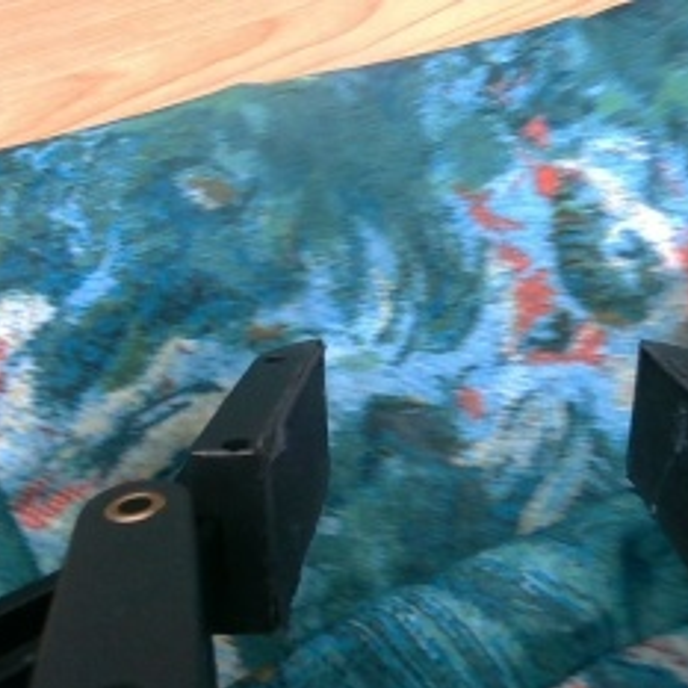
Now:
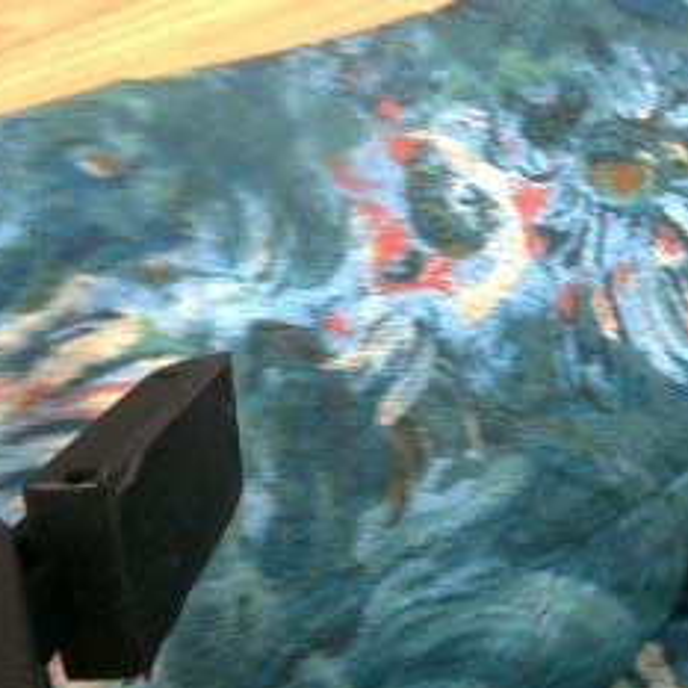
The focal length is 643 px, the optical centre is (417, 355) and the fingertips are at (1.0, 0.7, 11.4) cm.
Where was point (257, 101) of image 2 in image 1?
[390, 115]
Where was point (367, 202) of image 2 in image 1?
[507, 245]
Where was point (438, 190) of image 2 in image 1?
[590, 236]
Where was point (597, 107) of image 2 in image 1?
out of view
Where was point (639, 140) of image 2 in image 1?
out of view
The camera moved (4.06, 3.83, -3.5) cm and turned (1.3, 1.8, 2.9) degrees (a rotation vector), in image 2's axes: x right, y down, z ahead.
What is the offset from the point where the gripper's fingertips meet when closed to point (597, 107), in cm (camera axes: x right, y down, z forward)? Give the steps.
Same point in image 1: out of view, so can't triangulate
Estimated depth ≈ 20.4 cm
Right of the camera = (x - centre x) · depth / focal length = (597 - 417) · 20.4 / 643 = 5.7 cm
Down from the camera = (y - centre y) · depth / focal length = (107 - 355) · 20.4 / 643 = -7.9 cm
Offset = (right, down, depth) - fingertips = (5.7, -7.9, 20.4) - (1.0, 0.7, 11.4) = (4.7, -8.6, 9.0) cm
Between the fingers? no
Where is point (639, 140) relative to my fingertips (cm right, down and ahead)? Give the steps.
Same point in image 1: out of view, so can't triangulate
Estimated depth ≈ 19.8 cm
Right of the camera = (x - centre x) · depth / focal length = (639 - 417) · 19.8 / 643 = 6.8 cm
Down from the camera = (y - centre y) · depth / focal length = (140 - 355) · 19.8 / 643 = -6.6 cm
Offset = (right, down, depth) - fingertips = (6.8, -6.6, 19.8) - (1.0, 0.7, 11.4) = (5.8, -7.3, 8.4) cm
Between the fingers? no
